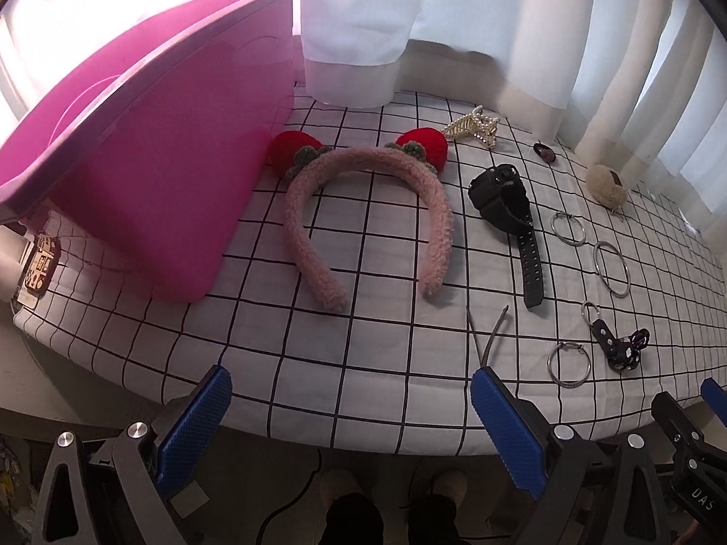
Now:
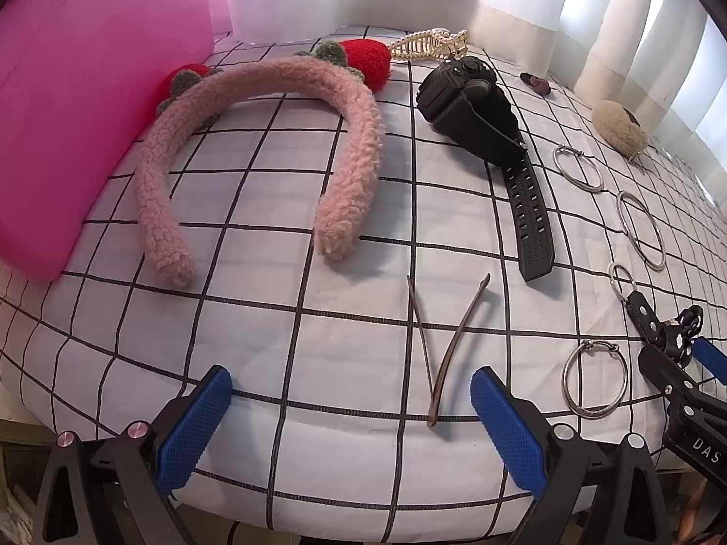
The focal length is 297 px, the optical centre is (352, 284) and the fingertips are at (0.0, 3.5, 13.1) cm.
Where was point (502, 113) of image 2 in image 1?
[520, 202]
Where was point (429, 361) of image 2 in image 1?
[478, 350]
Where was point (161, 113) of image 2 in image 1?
[292, 180]
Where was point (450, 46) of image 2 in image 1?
[485, 130]
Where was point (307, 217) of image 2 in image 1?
[409, 270]
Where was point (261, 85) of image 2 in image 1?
[361, 165]
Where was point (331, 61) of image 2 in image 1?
[415, 157]
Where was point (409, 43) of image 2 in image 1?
[455, 126]
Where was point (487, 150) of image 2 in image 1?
[509, 228]
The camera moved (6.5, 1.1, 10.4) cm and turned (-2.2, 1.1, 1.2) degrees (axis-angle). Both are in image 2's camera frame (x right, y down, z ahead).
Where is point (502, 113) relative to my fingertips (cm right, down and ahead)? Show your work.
In image 1: (520, 202)
Lens distortion: too large to triangulate
Estimated depth ≈ 15.1 cm
Right of the camera ≈ 9.7 cm
Down from the camera ≈ -11.0 cm
From the fingertips = (right, down, depth) − fingertips = (9.7, -11.0, 15.1) − (0.0, 3.5, 13.1) = (9.7, -14.5, 2.0) cm
Would the fingertips close on that exact spot? no
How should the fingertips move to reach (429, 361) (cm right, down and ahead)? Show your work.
In image 1: (478, 350)
Lens distortion: too large to triangulate
Estimated depth ≈ 11.6 cm
Right of the camera ≈ 3.2 cm
Down from the camera ≈ 3.1 cm
From the fingertips = (right, down, depth) − fingertips = (3.2, 3.1, 11.6) − (0.0, 3.5, 13.1) = (3.2, -0.4, -1.5) cm
Would the fingertips close on that exact spot? maybe
